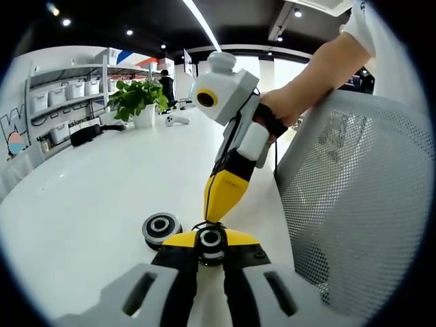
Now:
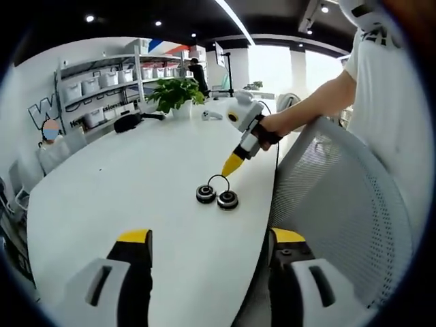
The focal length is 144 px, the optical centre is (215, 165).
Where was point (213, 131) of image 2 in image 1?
[178, 136]
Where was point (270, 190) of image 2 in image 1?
[279, 210]
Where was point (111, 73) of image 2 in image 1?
[78, 84]
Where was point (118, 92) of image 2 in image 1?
[85, 106]
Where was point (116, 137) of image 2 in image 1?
[71, 151]
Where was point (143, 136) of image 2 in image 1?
[96, 148]
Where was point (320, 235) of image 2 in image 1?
[378, 262]
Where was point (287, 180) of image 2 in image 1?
[296, 189]
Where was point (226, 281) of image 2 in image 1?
out of view
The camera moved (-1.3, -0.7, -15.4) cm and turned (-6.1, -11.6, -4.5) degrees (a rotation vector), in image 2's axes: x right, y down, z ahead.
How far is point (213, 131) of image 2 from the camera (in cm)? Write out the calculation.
Match in image 1: (178, 136)
Lens distortion: small
Without the rotation = (178, 136) rotated by (6.1, 11.6, 4.5) degrees = (210, 119)
Parallax in y = 119 − 131 = -12 px
Pixels from centre = 119 − 165 = -46 px
Depth = (focal length × move down − pixels from centre × move ahead) / parallax = (144 × (-0.7) − (-46) × (-15.4)) / (-12) = (-100.8 − 708.4) / (-12) = -809.2 / (-12) = 67.4 cm
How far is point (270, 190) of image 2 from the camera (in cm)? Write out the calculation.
Match in image 1: (279, 210)
Lens distortion: too large to triangulate
Estimated depth ≈ 31.5 cm
